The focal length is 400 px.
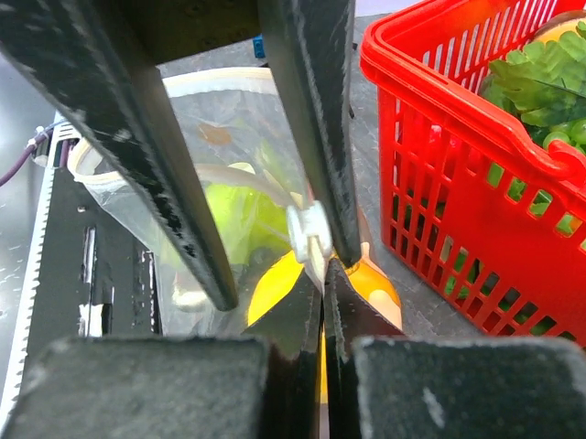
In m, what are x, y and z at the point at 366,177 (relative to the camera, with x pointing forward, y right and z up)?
(0.496, 0.094, 0.053)

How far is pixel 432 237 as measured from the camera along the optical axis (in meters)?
0.34

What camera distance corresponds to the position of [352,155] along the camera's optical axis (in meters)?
0.52

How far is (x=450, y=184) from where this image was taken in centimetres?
26.7

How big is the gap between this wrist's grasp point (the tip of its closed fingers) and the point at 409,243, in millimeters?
242

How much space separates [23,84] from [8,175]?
0.23 m

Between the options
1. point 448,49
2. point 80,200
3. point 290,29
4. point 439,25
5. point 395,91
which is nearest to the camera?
point 290,29

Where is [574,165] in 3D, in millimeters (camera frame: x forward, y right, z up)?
(170, 129, 25)

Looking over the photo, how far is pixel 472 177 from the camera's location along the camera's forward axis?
0.809ft

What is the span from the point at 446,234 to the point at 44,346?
1.243 ft

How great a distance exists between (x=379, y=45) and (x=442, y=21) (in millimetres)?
77

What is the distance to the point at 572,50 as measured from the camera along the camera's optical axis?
0.873 ft

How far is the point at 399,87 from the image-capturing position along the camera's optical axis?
0.23 m

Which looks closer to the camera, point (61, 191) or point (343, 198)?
point (343, 198)

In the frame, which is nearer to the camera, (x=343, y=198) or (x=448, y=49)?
(x=343, y=198)

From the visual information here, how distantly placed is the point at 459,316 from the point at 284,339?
355 millimetres

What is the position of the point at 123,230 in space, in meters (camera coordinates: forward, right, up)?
(0.465, -0.191, -0.012)

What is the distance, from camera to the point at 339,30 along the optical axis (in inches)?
3.08

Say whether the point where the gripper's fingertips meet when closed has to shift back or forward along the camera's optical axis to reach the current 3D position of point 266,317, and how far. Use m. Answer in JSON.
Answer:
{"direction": "back", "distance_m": 0.059}

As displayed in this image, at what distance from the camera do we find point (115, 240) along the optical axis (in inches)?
17.99

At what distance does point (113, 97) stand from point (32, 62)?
0.01m

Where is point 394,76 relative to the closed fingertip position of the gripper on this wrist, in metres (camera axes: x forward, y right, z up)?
(0.084, 0.049, 0.103)

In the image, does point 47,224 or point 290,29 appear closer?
point 290,29

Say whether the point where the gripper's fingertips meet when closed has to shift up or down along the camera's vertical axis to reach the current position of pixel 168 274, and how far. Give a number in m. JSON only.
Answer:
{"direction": "down", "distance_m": 0.041}

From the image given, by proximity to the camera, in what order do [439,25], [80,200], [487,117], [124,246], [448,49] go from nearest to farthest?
1. [487,117]
2. [439,25]
3. [448,49]
4. [124,246]
5. [80,200]

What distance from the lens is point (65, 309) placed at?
410mm

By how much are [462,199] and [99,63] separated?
0.813 ft
